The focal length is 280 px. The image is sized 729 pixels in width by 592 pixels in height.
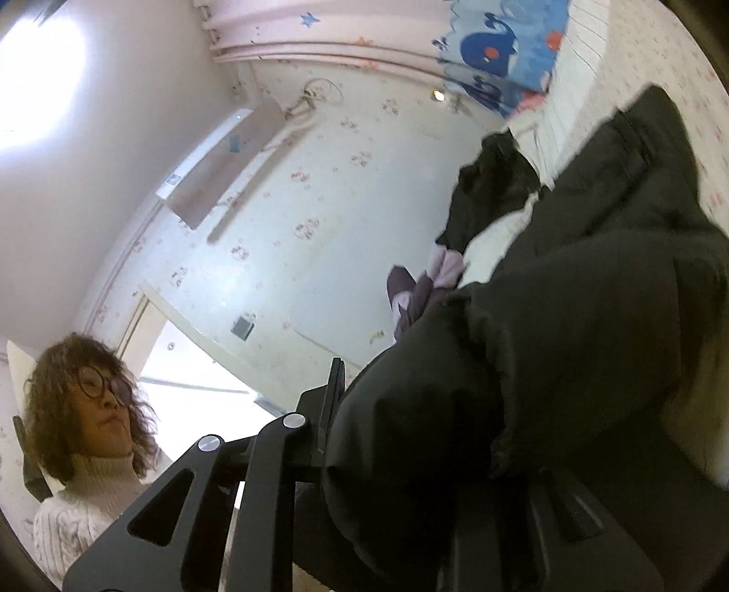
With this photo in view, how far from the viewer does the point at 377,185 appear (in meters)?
1.35

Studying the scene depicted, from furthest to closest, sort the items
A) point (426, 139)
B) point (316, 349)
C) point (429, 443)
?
point (426, 139), point (316, 349), point (429, 443)

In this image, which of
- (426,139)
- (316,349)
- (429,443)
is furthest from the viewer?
(426,139)

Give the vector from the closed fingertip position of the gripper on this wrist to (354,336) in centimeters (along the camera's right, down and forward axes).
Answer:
(-4.0, 10.2, 96.3)

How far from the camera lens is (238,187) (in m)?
1.37

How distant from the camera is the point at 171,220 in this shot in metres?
1.33

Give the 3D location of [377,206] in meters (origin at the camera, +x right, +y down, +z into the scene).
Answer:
(0.061, -0.453, 1.302)

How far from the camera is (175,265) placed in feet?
4.05

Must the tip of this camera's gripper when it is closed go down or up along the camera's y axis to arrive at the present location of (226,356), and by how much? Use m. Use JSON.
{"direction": "down", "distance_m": 0.199}

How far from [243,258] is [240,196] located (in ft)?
1.32

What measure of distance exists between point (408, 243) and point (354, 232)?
0.807 ft

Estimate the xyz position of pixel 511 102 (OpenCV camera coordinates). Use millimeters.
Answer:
(678, -916, 929)

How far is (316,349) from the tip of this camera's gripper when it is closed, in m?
0.98

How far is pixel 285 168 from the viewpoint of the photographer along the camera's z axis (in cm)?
139.9

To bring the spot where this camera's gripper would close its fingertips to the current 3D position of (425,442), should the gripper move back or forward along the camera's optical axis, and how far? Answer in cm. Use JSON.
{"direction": "back", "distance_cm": 6.9}

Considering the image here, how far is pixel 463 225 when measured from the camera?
1.00m

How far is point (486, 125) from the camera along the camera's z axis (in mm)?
1206

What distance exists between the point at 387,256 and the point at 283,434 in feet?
3.83

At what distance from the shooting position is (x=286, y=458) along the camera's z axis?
65 mm

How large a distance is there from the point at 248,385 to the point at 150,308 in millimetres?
918

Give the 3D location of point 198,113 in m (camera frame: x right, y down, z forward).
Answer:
(-1.111, -1.257, 1.327)

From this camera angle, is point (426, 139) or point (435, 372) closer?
point (435, 372)

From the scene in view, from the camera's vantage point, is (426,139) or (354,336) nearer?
(354,336)

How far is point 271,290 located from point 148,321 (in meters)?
0.96

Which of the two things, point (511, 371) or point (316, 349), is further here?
point (316, 349)

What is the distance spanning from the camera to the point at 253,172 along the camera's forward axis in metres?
1.40

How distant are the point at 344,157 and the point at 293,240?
584 millimetres
